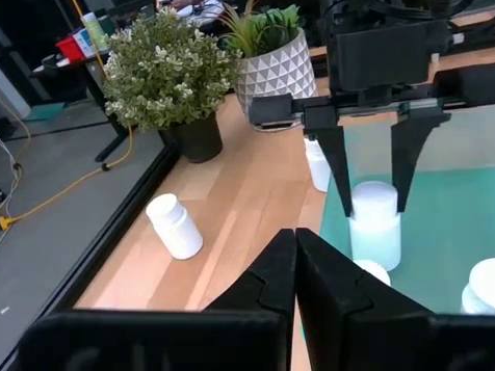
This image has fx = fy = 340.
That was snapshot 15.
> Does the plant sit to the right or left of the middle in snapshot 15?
left
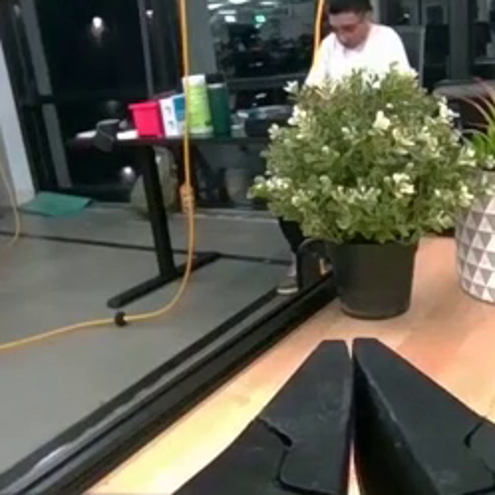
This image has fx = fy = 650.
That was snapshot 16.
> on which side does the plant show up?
right
